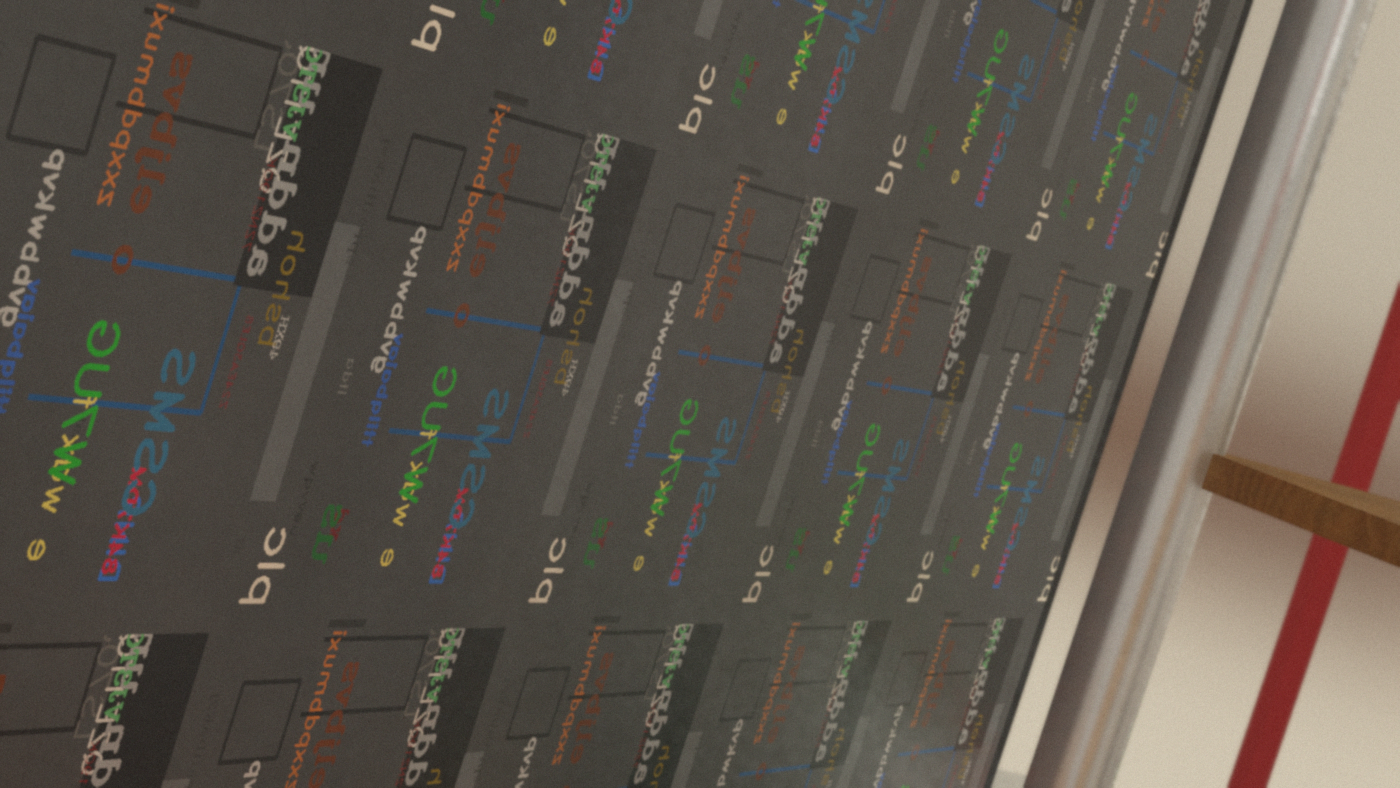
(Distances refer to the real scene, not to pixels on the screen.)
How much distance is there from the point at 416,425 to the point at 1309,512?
0.197m

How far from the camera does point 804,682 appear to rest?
78.3 centimetres

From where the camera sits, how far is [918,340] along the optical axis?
0.776m

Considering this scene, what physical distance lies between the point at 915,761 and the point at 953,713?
23 mm

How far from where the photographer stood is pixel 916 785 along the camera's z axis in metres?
0.883

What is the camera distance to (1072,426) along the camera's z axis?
901 mm

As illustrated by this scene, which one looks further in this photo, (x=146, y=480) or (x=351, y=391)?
(x=351, y=391)

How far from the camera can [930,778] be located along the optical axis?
0.891 meters

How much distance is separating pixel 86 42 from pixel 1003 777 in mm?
5601

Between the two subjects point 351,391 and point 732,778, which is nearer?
point 351,391

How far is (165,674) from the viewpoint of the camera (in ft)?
1.734

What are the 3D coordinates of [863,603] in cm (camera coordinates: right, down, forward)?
(4.4, 5.7, 80.1)

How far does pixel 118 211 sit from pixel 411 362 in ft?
0.330

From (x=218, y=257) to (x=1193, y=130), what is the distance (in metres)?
0.473

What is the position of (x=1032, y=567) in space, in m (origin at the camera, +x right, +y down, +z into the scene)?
(0.102, 0.053, 0.910)

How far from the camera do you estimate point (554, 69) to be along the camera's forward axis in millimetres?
577

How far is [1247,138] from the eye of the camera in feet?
2.164

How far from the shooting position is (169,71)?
0.476m

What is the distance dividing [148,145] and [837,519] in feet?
1.064

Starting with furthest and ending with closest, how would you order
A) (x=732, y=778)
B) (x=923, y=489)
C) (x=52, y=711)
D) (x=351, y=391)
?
(x=923, y=489), (x=732, y=778), (x=351, y=391), (x=52, y=711)

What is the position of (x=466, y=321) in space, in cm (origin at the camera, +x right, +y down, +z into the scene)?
(-4.6, -1.4, 57.9)

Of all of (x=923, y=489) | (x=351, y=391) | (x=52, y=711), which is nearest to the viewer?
(x=52, y=711)

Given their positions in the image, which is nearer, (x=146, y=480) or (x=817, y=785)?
(x=146, y=480)
